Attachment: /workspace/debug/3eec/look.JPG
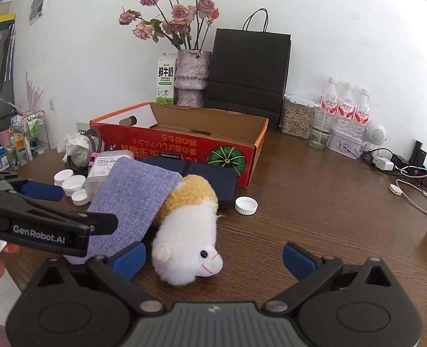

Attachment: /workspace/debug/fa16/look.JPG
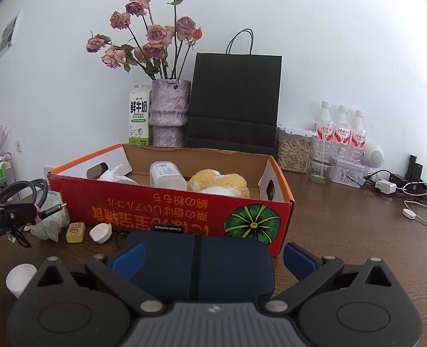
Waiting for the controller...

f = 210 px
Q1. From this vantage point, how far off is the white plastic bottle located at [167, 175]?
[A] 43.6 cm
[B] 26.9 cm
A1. [B]

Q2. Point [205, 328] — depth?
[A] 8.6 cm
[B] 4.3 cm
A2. [B]

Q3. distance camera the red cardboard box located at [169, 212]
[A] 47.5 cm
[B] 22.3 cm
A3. [B]

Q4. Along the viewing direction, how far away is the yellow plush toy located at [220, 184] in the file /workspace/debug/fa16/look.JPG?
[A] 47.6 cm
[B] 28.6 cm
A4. [B]

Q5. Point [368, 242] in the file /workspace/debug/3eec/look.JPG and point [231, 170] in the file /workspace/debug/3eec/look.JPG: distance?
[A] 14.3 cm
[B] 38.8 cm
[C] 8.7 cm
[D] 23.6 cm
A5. [D]

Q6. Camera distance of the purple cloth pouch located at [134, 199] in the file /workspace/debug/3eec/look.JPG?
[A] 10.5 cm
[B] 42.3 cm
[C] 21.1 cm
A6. [C]

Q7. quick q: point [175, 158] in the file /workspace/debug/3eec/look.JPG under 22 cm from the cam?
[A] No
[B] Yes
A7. [A]

